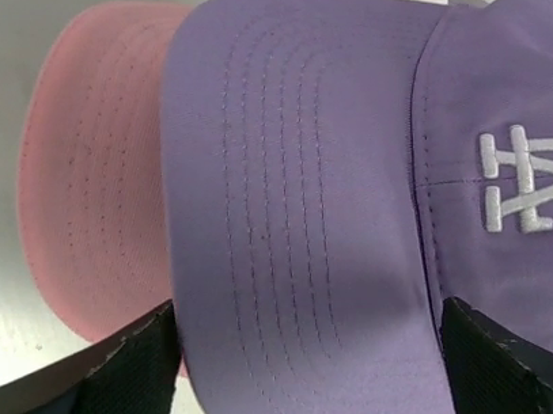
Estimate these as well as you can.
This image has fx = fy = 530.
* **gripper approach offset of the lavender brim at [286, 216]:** 1 cm
